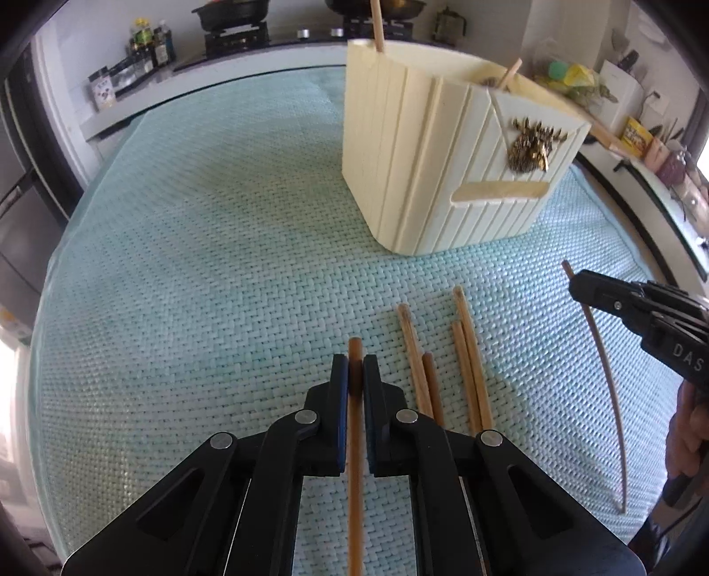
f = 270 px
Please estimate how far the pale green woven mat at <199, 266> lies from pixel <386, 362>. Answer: 0.145 metres
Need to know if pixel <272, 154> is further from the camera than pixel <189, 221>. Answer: yes
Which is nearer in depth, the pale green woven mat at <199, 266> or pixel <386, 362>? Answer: pixel <386, 362>
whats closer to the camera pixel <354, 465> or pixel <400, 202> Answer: pixel <354, 465>
